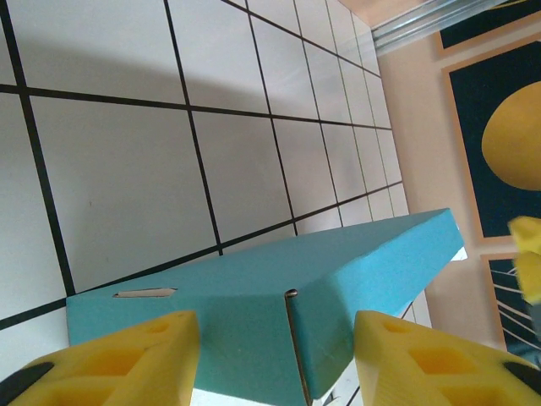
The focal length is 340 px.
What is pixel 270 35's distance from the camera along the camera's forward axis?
1.100ft

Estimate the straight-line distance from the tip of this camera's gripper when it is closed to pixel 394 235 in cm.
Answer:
7.8

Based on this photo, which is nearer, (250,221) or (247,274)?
(247,274)

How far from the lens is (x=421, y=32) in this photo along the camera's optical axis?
60.6 cm

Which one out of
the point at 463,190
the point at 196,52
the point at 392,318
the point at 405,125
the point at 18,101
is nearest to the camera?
the point at 392,318

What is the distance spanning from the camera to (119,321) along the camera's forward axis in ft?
0.411

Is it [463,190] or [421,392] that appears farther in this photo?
[463,190]

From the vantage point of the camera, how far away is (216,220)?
0.238m

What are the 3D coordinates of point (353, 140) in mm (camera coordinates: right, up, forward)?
(119, 90, 469)

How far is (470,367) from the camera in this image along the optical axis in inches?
2.51

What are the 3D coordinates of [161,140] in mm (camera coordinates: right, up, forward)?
(-68, 40, 211)

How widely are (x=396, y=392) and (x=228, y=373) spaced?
4.5 centimetres

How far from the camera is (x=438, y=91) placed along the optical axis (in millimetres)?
614

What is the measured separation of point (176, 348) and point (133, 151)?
14.8 centimetres

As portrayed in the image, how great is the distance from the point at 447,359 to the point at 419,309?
0.603m

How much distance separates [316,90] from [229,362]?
0.365 m

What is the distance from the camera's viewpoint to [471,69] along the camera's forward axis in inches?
22.91

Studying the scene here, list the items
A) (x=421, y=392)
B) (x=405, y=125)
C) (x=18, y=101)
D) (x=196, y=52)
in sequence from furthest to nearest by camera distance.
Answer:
(x=405, y=125) > (x=196, y=52) > (x=18, y=101) > (x=421, y=392)

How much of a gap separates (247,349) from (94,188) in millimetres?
131

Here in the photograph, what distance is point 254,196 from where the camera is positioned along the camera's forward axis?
0.276 meters

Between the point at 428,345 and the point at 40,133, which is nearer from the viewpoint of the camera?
the point at 428,345

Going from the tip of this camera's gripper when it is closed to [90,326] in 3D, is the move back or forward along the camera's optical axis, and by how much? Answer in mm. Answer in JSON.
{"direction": "forward", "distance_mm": 46}

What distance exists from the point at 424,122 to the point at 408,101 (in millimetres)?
52

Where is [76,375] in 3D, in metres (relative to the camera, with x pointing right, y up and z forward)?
(-0.035, -0.031, 0.060)

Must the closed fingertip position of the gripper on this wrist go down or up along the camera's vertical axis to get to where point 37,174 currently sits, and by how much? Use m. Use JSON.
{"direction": "up", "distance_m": 0.048}

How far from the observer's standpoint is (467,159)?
602 millimetres

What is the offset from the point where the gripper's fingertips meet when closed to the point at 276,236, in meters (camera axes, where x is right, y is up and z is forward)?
(0.005, 0.007, 0.198)
